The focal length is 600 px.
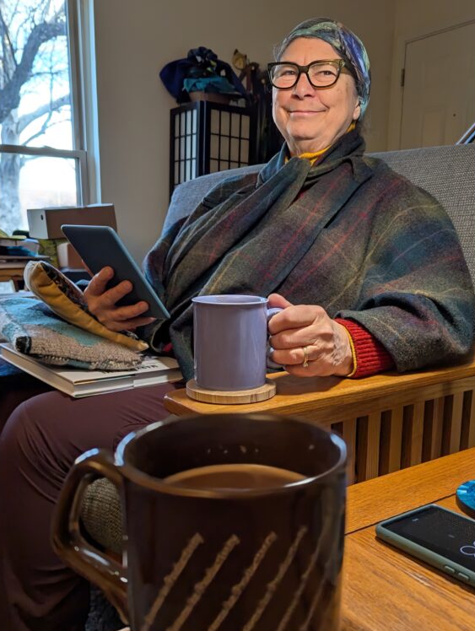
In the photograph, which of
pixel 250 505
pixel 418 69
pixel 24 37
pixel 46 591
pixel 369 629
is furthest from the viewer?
pixel 418 69

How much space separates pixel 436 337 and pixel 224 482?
674 millimetres

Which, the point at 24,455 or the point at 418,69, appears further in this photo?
the point at 418,69

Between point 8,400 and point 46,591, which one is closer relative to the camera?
point 46,591

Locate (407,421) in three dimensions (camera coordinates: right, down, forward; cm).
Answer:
(26, 16, 91)

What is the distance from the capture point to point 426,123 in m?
4.15

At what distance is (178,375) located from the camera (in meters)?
1.04

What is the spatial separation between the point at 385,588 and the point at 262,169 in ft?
3.36

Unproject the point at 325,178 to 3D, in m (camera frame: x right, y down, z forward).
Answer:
(0.17, -0.27, 1.18)

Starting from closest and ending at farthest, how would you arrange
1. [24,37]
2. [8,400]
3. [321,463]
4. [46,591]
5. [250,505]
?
[250,505] → [321,463] → [46,591] → [8,400] → [24,37]

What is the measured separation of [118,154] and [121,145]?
54 mm

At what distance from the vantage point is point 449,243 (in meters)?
1.01

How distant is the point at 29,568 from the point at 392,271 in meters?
0.73

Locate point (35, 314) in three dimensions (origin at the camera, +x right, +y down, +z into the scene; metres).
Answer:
(-0.37, 0.00, 1.10)

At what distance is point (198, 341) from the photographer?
759mm

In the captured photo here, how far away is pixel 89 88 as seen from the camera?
3.26 metres

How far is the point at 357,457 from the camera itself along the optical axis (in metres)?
0.87

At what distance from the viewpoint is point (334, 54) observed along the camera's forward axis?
122cm

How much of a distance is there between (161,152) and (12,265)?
1.21 m

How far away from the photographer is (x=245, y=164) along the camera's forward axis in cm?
344

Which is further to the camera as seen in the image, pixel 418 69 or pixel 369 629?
pixel 418 69

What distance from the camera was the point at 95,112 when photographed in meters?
3.21

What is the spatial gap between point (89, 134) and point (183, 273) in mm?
2395
